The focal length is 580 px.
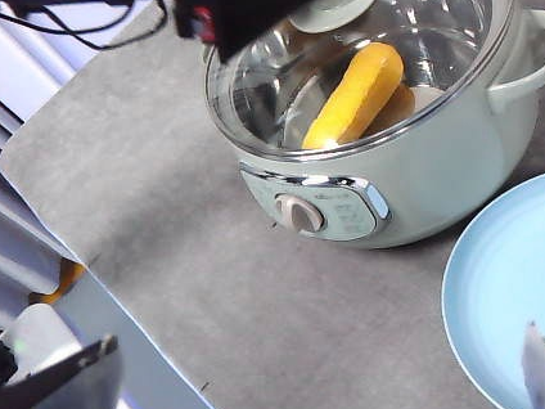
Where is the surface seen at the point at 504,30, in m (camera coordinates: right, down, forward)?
(0.144, -0.109, 0.358)

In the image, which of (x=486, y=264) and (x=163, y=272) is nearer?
(x=486, y=264)

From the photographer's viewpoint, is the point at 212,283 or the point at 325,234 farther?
the point at 212,283

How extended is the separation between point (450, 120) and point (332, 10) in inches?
4.34

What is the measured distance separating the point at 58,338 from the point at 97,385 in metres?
0.520

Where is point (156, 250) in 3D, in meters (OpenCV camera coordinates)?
(-0.116, 0.046, 0.596)

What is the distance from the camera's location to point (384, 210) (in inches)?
15.40

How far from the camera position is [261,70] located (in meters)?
0.499

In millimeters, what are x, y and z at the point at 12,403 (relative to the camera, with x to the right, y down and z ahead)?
(-42, 33, 98)

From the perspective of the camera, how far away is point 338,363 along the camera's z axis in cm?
43.3

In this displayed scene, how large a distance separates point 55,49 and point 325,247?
1.208 metres

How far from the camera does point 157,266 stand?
22.92 inches

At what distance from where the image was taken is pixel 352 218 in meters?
0.397

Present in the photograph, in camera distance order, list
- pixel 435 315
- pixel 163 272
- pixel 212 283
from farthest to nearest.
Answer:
pixel 163 272
pixel 212 283
pixel 435 315

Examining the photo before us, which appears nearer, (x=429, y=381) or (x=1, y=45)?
(x=429, y=381)

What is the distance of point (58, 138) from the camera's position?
2.618 ft

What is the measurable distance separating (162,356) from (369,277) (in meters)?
0.198

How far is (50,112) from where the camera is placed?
845 mm

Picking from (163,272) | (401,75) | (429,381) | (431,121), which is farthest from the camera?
(163,272)

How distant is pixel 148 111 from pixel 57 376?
25.92 inches

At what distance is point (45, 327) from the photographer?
24.08 inches

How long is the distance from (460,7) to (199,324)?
1.107 ft

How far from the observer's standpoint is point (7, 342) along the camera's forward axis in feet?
2.047
